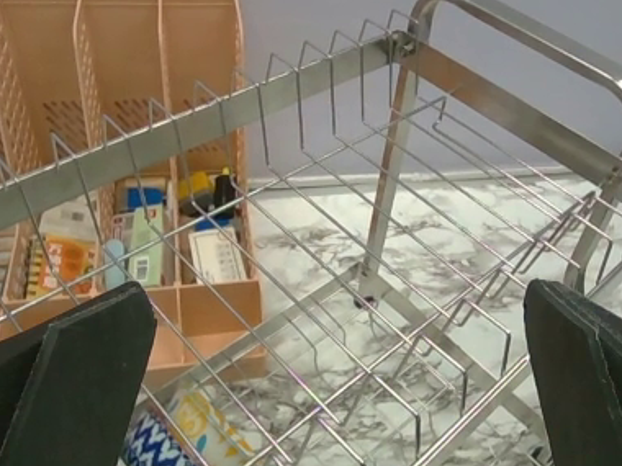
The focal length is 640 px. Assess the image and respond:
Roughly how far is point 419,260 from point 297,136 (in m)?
0.241

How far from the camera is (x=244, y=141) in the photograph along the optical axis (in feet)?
2.377

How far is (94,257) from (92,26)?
258 mm

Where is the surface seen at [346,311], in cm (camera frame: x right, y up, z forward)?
(4.3, -9.3, 76.3)

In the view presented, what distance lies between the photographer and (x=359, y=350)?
72.9 cm

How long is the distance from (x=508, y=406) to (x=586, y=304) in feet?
1.915

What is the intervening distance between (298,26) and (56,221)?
0.375 m

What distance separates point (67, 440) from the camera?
11.3 cm

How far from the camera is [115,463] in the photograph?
13.3 cm

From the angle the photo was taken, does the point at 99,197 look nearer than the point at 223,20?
No

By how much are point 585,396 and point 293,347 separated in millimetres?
627

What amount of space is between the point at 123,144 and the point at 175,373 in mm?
348

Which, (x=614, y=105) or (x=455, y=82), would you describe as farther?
(x=614, y=105)

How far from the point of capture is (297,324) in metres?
0.742

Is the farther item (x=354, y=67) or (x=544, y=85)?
(x=544, y=85)

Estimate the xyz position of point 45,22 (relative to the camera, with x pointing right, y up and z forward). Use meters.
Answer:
(-0.284, 0.227, 0.704)

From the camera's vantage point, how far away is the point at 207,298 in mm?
671

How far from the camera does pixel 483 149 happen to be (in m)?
0.948

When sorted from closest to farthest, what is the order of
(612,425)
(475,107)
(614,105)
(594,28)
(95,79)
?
1. (612,425)
2. (475,107)
3. (95,79)
4. (594,28)
5. (614,105)

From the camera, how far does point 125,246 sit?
76.4cm

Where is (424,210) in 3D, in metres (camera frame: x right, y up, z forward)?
(0.162, 0.033, 0.899)

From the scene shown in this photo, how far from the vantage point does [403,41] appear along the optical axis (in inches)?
19.68

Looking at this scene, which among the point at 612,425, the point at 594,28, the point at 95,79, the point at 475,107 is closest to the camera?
the point at 612,425
